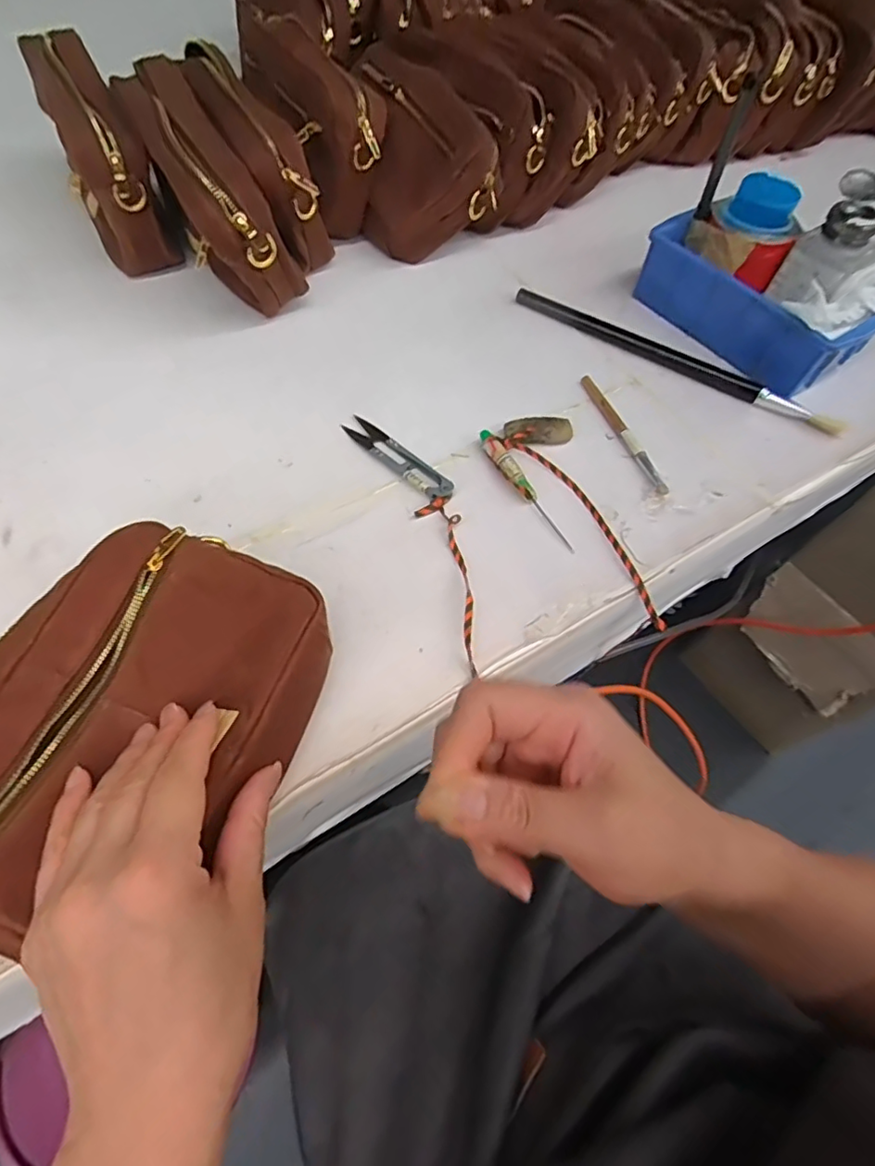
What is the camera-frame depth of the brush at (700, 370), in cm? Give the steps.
Opposite edges: (515, 298), (844, 428)
Real size across the view ≈ 30.5 cm
Size in the image = √((844 − 515)² + (428 − 298)²) = 354 px
Focal length ≈ 590 px
Distance = focal length × real size ÷ size in the image = 590 × 30.5 ÷ 354 = 50.8 cm
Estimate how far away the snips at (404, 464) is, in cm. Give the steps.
Opposite edges: (345, 425), (445, 500)
Real size across the view ≈ 9.1 cm
Size in the image = √((445 − 345)² + (500 − 425)²) = 125 px
Distance = focal length × real size ÷ size in the image = 590 × 9.1 ÷ 125 = 43.0 cm
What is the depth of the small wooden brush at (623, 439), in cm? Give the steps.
Opposite edges: (583, 377), (667, 495)
Real size across the view ≈ 11.4 cm
Size in the image = √((667 − 583)² + (495 − 377)²) = 145 px
Distance = focal length × real size ÷ size in the image = 590 × 11.4 ÷ 145 = 46.4 cm
